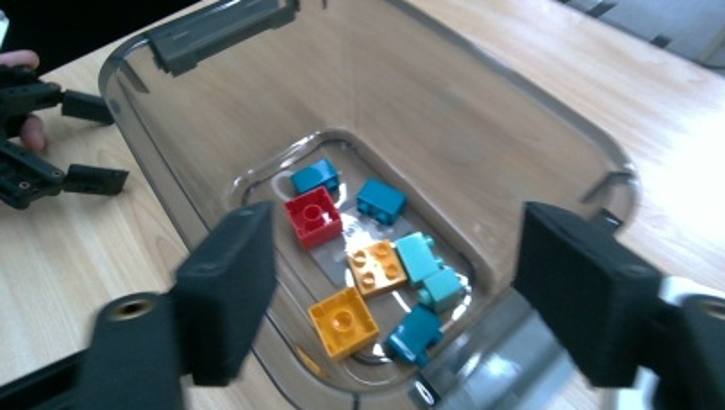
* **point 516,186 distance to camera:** 21.9 centimeters
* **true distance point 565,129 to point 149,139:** 18.6 centimeters
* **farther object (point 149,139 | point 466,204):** point 466,204
